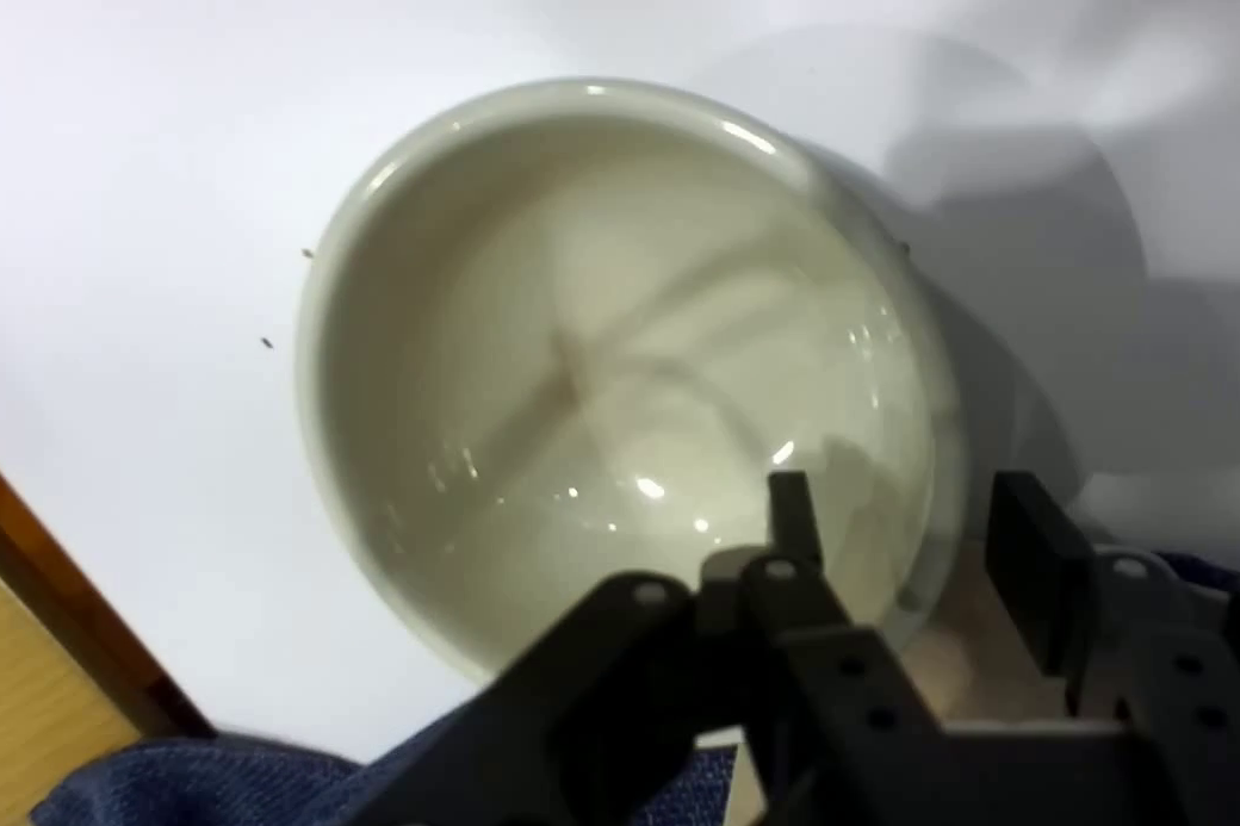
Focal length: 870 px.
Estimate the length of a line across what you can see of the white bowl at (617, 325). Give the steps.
Physical size ≈ 11.2 cm
Edges: (301, 404), (935, 336)
Apparent size = √((935 − 301)² + (404 − 336)²) = 638 px
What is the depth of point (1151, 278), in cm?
18.6
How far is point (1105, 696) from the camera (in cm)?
10.7
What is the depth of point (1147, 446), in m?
0.199
